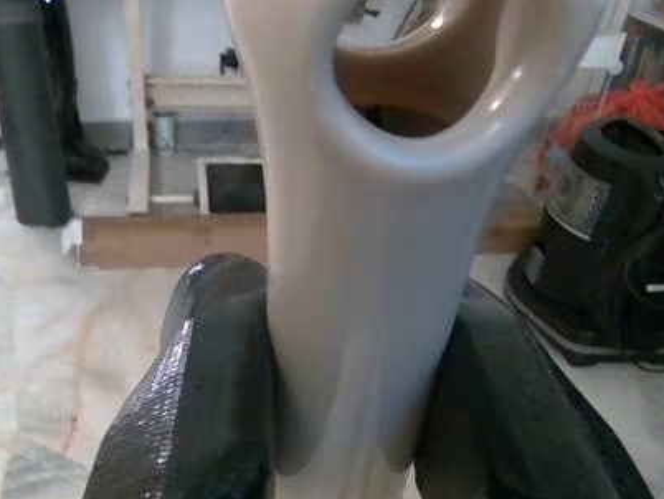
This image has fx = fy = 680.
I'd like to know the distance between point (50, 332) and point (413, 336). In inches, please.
49
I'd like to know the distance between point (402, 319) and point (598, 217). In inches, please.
49
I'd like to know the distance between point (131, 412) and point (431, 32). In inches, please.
2
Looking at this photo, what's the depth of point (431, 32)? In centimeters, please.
7
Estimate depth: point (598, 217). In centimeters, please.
121
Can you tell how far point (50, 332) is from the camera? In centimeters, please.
120
